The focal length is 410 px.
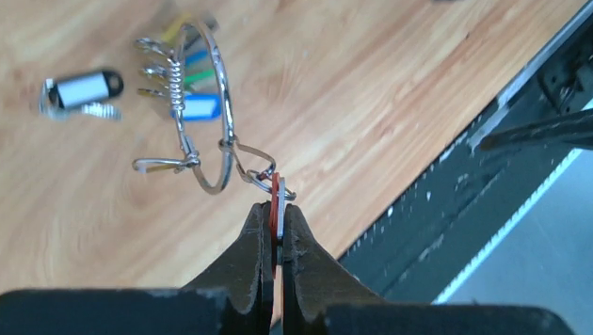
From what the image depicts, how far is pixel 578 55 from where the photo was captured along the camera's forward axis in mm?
426

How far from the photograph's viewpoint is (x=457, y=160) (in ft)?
1.327

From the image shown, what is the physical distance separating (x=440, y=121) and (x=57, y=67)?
1.056 ft

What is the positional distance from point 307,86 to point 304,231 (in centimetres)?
23.5

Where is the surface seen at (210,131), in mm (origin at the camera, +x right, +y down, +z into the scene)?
(-66, -28, 311)

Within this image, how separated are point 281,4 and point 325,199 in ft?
0.545

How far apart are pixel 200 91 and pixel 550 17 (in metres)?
0.360

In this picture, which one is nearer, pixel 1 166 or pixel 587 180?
pixel 1 166

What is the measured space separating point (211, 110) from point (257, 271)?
230 millimetres

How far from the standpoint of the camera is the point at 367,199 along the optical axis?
0.377m

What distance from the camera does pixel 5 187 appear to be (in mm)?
267

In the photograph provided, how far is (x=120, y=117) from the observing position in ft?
0.936

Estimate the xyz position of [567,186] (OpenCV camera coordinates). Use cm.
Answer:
(30.5, 2.2, 46.7)

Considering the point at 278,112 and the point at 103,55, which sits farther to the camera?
the point at 278,112

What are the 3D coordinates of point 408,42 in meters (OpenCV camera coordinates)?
(0.098, -0.110, 0.360)

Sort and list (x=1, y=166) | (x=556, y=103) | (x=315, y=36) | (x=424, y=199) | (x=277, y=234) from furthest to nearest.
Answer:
(x=556, y=103) > (x=424, y=199) > (x=315, y=36) > (x=1, y=166) > (x=277, y=234)

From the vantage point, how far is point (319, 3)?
1.061 ft

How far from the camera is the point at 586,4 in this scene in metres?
0.430

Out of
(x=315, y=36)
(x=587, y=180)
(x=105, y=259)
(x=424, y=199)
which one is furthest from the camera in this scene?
(x=587, y=180)

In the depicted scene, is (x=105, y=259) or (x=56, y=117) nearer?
(x=56, y=117)

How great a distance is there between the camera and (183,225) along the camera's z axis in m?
0.318

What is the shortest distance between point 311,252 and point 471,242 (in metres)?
0.380

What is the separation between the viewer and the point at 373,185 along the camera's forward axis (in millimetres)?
376
